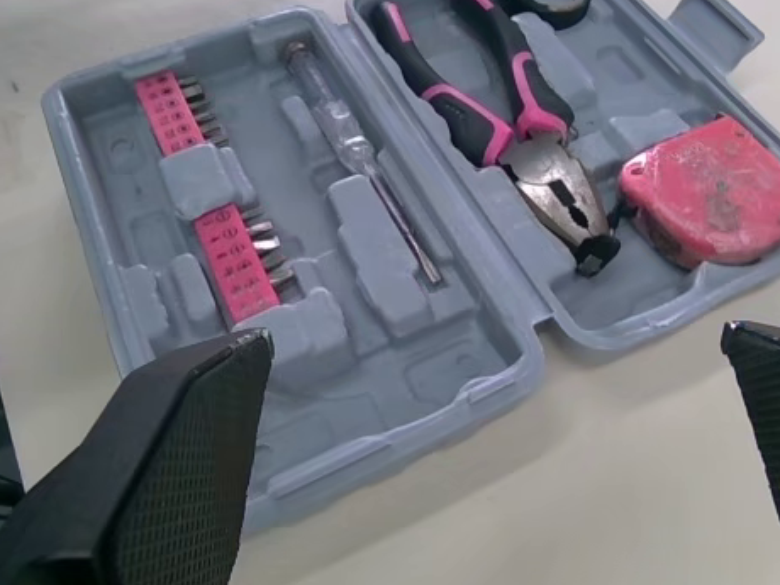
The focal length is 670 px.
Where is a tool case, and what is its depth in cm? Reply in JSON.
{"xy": [392, 363], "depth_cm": 21.7}
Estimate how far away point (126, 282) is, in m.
0.225
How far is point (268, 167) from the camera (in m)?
0.259
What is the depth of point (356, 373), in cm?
21.5
